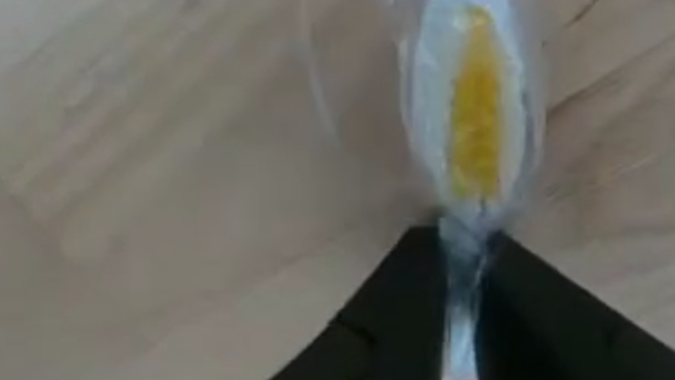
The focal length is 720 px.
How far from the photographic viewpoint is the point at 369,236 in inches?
4.16

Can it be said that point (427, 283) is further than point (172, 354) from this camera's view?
No

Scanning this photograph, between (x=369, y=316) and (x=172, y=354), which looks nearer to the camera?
(x=369, y=316)

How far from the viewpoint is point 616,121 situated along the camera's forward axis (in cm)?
9.7

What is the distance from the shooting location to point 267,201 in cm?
10.4

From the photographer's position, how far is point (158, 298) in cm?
11.1

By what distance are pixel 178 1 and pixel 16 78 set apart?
0.025m

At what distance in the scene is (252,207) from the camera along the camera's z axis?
104 millimetres

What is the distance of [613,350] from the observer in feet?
0.222

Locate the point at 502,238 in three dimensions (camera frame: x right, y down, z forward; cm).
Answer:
(2.3, 0.7, 10.0)

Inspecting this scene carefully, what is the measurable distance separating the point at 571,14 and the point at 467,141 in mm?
22

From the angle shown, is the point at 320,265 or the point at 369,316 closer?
the point at 369,316

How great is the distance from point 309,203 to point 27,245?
4.2cm

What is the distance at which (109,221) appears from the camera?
0.106 m

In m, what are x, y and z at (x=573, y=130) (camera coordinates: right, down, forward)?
(0.033, -0.008, 0.098)

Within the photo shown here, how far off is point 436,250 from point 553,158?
21 mm

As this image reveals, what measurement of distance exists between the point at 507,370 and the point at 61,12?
0.071 m

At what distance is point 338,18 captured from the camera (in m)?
0.092

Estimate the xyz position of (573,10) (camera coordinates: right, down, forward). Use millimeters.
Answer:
(31, -23, 91)

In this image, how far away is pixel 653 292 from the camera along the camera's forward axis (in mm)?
108
